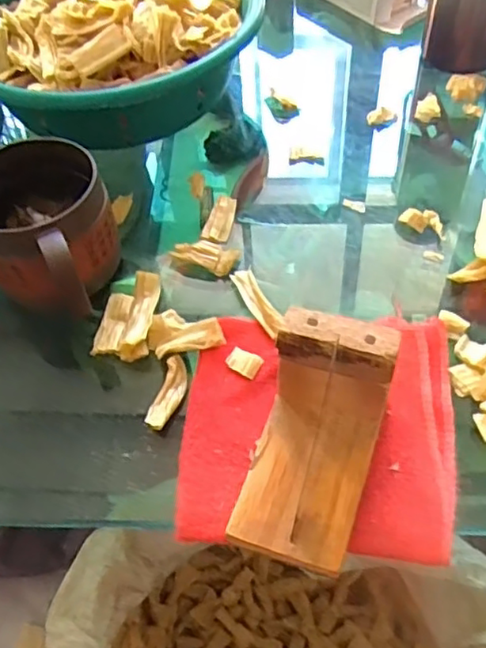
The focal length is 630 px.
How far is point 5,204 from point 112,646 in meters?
0.42

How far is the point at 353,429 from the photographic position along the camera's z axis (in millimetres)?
352

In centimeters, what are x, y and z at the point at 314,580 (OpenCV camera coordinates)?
(7.5, 26.8, 65.7)

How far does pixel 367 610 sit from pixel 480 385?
362 millimetres

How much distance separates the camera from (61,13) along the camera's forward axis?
0.53m

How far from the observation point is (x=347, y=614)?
0.64 metres

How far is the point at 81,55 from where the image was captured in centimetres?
48.3

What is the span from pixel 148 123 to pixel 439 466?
0.36m

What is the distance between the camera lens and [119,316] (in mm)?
432

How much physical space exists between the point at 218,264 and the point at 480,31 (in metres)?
0.34

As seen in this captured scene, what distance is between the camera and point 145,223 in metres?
1.12

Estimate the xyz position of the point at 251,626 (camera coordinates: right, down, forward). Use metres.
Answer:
(0.008, 0.307, 0.636)

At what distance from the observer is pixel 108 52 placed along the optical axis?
0.48 metres

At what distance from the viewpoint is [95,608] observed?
0.43 meters

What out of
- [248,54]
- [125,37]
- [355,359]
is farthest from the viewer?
[248,54]

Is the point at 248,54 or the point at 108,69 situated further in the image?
the point at 248,54

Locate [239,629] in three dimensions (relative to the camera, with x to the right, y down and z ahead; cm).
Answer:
(-0.4, 30.9, 63.4)

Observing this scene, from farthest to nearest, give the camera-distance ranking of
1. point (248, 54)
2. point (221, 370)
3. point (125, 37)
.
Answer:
point (248, 54) → point (125, 37) → point (221, 370)

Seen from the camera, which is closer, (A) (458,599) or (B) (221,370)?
(B) (221,370)

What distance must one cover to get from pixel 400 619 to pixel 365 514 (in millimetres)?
363

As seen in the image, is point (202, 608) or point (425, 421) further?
point (202, 608)

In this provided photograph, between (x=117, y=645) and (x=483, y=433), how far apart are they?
0.42 meters

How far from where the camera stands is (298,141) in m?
0.89
